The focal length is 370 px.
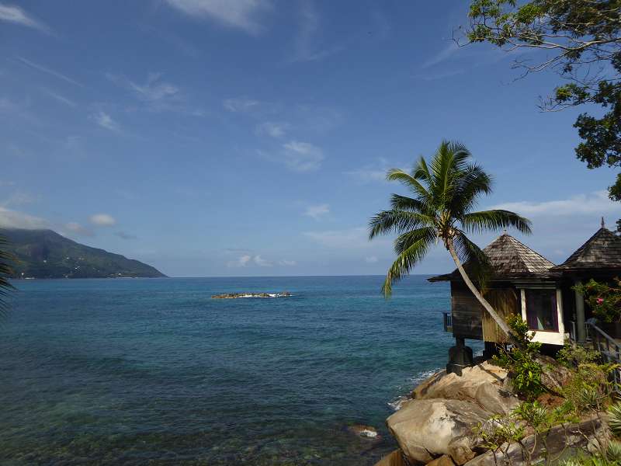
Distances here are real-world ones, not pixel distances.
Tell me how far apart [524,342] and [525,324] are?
76cm

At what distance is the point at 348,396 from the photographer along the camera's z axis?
68.5 ft

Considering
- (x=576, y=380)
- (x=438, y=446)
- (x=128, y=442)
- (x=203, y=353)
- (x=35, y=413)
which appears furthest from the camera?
(x=203, y=353)

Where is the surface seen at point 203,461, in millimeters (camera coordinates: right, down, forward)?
(-3972, 8507, 13953)

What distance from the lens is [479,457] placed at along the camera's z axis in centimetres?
997

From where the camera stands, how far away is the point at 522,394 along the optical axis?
44.1 ft

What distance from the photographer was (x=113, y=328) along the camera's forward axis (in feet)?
151

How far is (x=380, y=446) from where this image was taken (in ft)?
49.1

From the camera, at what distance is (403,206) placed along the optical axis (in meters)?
17.8

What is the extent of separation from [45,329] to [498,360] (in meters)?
50.3

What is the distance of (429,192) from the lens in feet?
56.7

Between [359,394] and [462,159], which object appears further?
[359,394]

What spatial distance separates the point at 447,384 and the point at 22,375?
27.2 meters

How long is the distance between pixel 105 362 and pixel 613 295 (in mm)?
31773

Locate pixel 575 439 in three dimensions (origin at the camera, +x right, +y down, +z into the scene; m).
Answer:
(6.00, 4.69, 8.49)

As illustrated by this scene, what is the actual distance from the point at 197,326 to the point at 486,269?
133ft

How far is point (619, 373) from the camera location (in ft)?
37.0

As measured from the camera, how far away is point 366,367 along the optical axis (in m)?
27.0

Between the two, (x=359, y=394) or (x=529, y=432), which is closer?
(x=529, y=432)

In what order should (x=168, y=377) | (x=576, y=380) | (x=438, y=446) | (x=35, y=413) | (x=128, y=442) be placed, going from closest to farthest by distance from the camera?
(x=576, y=380)
(x=438, y=446)
(x=128, y=442)
(x=35, y=413)
(x=168, y=377)

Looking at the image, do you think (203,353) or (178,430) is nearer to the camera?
(178,430)

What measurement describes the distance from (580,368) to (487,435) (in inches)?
171

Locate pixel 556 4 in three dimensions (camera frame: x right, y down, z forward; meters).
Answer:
(8.87, -8.25, 13.54)
